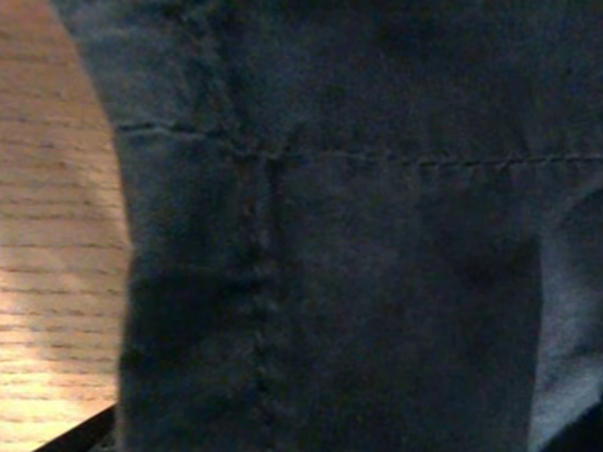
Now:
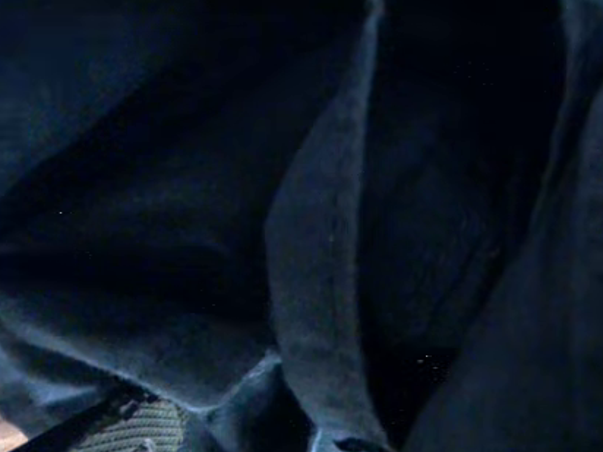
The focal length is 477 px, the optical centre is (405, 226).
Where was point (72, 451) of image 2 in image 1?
on the gripper
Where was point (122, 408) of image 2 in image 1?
on the gripper
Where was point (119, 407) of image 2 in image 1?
on the gripper
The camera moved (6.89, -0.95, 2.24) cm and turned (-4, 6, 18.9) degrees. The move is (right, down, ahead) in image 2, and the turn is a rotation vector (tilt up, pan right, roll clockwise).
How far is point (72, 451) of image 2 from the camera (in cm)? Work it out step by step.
Same point in image 1: it moves with the camera, so can't triangulate
Depth ≈ 6.6 cm
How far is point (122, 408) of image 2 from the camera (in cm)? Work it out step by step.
Same point in image 1: it moves with the camera, so can't triangulate
Depth ≈ 7.8 cm
